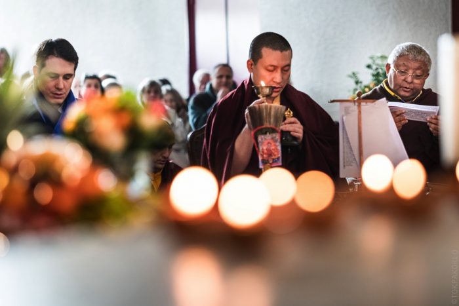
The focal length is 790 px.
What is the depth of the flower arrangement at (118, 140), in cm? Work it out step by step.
Edge pixels: (62, 122), (173, 139)
True size ~ 19.2 cm
Size in the image = sqrt((173 - 62)**2 + (139 - 122)**2) = 112 px
Distance = focal length * true size / size in the image = 790 * 19.2 / 112 = 135.4 cm
